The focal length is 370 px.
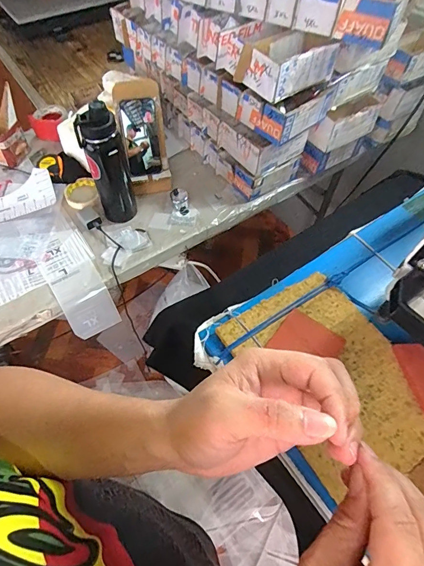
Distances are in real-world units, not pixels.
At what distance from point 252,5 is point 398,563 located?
86.8 centimetres

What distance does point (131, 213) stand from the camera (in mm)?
887

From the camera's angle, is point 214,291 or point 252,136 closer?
point 214,291

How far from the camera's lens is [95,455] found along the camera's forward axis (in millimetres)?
277

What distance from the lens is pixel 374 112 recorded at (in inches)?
34.98

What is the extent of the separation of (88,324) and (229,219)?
0.405 m

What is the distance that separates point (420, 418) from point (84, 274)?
2.082ft

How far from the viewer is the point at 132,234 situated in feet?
2.812

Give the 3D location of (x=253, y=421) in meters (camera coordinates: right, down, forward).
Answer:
(0.022, 0.075, 0.206)

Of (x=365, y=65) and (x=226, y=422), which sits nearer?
(x=226, y=422)

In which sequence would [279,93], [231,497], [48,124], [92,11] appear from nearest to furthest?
[279,93], [48,124], [231,497], [92,11]

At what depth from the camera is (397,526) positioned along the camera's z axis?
0.189 meters

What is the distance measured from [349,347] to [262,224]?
1.508 m

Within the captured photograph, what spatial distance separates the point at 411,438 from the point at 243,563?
3.183ft

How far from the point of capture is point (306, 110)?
75.3 centimetres

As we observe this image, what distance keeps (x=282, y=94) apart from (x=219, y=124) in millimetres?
171

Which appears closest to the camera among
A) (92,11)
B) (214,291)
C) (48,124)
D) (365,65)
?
(214,291)

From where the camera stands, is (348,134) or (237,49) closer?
(237,49)

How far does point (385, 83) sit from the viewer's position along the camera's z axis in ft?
2.973

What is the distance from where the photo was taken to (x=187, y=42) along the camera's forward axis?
2.722 feet

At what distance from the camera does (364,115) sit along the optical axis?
87.2 cm

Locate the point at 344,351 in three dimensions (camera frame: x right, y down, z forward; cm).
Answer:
(16.8, 8.7, 49.1)

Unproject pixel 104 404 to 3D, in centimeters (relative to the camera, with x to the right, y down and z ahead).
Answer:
(-8.3, 9.3, 28.5)
